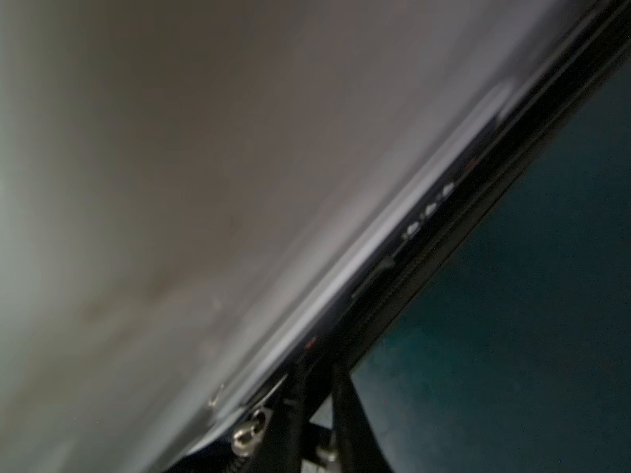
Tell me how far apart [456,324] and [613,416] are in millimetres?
93

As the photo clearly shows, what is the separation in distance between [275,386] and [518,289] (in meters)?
0.177

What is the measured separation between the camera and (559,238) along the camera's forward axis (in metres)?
0.195

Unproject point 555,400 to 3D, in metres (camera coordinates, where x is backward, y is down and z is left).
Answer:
(-0.174, 0.097, -0.151)

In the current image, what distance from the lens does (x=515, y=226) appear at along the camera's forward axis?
0.203 m

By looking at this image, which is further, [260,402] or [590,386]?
[590,386]

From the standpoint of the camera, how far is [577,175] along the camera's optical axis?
20.3 centimetres

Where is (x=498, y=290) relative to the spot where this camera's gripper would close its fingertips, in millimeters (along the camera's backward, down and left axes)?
(-100, -14, -133)

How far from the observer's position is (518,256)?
0.648 ft

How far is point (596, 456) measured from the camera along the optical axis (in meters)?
0.164

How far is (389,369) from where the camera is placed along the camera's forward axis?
19.6 centimetres

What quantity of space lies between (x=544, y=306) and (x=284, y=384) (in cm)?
19.4

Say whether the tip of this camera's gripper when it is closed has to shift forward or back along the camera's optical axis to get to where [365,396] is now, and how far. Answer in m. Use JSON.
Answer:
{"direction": "forward", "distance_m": 0.100}

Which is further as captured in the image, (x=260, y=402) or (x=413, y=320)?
(x=413, y=320)

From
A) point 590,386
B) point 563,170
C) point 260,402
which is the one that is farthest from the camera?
point 563,170

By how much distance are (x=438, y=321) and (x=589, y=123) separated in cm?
18.3

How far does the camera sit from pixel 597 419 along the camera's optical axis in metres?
0.168

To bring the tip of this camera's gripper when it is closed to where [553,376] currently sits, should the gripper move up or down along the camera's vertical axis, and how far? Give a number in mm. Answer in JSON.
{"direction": "down", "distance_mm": 34}

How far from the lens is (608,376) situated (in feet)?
0.564

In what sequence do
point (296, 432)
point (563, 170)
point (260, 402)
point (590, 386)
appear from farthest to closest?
point (563, 170), point (590, 386), point (260, 402), point (296, 432)

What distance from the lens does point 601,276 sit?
0.185 m

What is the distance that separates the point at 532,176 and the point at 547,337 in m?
0.109

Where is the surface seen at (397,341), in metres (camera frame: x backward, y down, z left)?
(-0.199, 0.073, -0.060)

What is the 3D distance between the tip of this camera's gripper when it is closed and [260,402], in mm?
47

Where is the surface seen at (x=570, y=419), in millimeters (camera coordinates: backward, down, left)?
(-170, 106, -157)
